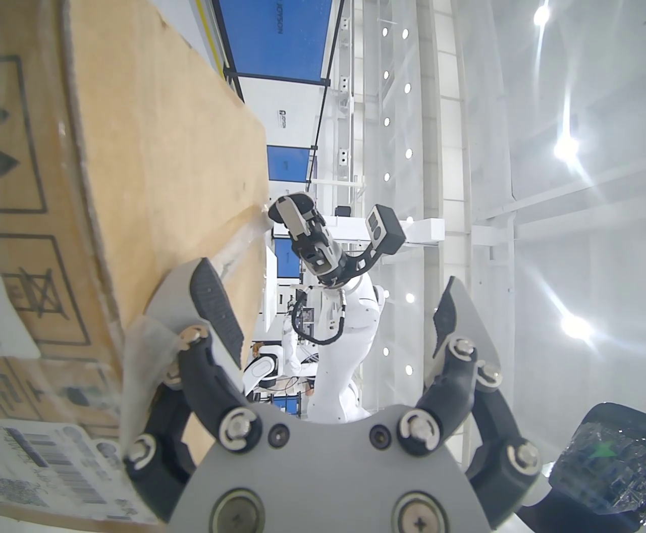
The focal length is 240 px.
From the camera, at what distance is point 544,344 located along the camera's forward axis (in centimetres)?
390.1

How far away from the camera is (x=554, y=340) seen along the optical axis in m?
3.75

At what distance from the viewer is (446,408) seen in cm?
6.2

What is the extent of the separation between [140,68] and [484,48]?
7.19 m

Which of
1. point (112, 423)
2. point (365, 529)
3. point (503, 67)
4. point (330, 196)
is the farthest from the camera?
point (330, 196)

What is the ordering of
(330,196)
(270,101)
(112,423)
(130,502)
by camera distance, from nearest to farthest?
(112,423) → (130,502) → (270,101) → (330,196)

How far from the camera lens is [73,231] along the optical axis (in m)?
0.06

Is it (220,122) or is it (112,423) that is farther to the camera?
(220,122)

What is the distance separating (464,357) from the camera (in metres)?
0.07

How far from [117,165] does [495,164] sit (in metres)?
6.10

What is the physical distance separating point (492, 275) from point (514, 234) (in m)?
0.92

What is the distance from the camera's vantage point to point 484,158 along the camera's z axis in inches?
194.56

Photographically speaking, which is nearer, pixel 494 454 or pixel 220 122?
pixel 494 454

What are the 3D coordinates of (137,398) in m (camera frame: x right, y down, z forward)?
(-0.057, 0.039, 0.067)

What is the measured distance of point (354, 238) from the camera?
222.23 inches

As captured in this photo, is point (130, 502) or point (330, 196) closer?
point (130, 502)

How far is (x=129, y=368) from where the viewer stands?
0.224ft

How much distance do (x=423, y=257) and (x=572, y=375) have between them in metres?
3.50

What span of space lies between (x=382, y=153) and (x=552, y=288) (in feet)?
17.16

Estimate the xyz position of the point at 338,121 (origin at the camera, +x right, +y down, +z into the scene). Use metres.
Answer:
(0.216, -3.856, 6.336)

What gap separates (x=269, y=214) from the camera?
11.77 inches

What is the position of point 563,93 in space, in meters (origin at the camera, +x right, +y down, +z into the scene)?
(3.690, -2.734, 3.397)

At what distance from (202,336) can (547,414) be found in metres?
5.63
